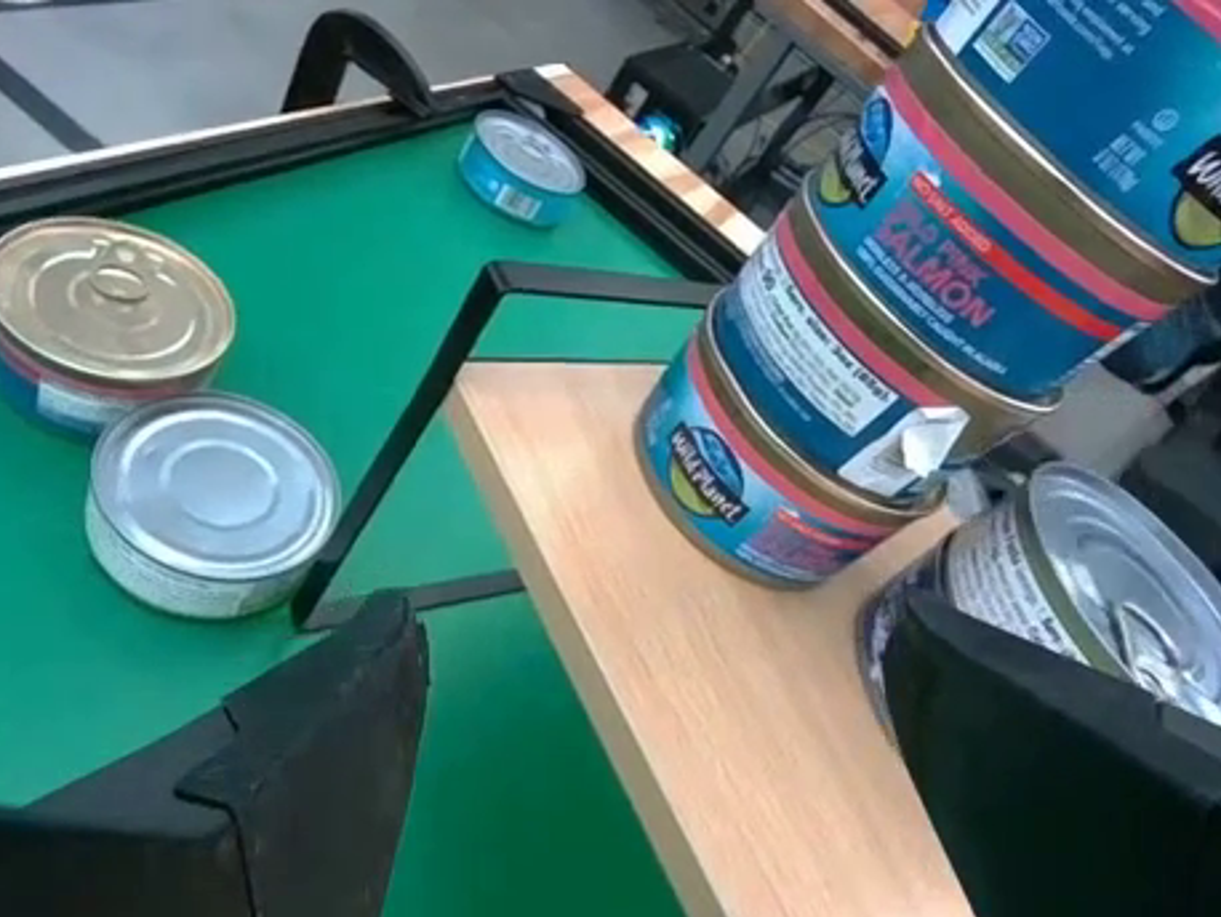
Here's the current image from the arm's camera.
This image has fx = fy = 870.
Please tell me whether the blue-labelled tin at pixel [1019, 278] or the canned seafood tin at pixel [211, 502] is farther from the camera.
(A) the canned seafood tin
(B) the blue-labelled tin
A
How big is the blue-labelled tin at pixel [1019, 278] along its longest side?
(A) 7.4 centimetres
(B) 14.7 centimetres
A
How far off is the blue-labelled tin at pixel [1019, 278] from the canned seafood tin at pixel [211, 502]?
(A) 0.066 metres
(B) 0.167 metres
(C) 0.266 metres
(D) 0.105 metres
C
